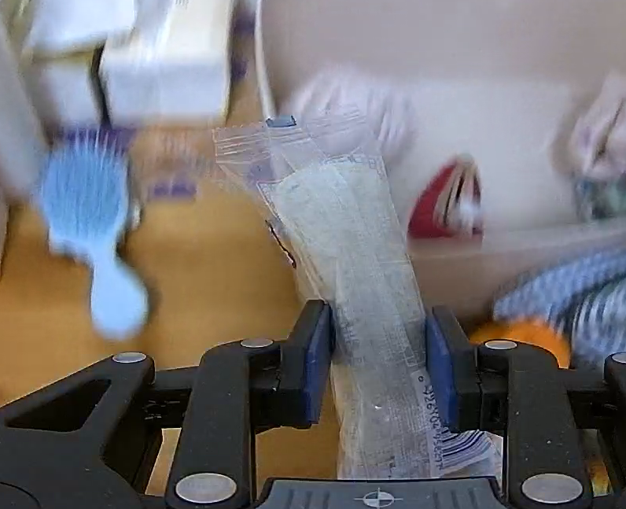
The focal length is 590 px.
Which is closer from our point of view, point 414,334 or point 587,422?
point 587,422

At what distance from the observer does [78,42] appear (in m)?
0.36

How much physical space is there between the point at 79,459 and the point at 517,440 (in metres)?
0.06

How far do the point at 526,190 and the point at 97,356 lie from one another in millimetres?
315

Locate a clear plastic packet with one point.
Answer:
(339, 229)

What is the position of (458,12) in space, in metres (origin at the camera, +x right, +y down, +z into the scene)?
(0.101, -0.170, 0.382)

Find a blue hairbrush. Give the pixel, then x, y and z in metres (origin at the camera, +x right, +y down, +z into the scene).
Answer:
(95,229), at (-0.136, -0.013, 0.350)

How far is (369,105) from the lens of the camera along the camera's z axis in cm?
35.4

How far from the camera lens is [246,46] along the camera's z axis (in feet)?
1.50

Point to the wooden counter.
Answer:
(193,292)

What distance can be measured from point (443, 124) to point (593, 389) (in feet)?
1.21

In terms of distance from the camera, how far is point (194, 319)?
1.148ft

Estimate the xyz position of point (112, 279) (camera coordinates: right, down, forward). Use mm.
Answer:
(-120, 17, 337)

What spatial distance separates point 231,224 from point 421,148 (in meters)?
0.15

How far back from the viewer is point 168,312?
351 millimetres

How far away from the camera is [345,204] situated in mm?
140

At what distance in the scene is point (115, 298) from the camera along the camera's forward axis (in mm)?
332

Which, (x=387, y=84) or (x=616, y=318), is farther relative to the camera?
(x=387, y=84)

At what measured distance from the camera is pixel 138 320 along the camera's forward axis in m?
0.33

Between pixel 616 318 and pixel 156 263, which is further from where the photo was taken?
pixel 156 263
